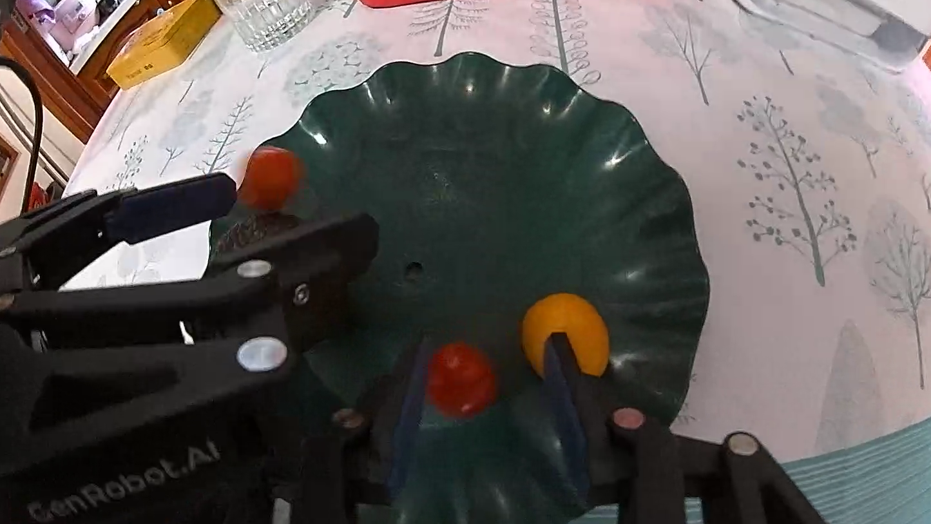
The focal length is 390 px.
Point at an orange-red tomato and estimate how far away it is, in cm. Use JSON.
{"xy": [270, 178], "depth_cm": 14.4}
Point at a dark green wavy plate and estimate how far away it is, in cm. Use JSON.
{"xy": [516, 133], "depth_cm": 19.9}
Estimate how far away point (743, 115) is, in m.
0.20
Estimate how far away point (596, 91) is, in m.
0.22
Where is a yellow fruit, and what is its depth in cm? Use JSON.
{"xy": [566, 312], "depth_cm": 13.7}
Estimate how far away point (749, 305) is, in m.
0.16
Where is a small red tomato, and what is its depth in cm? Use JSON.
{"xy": [460, 379], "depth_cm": 12.8}
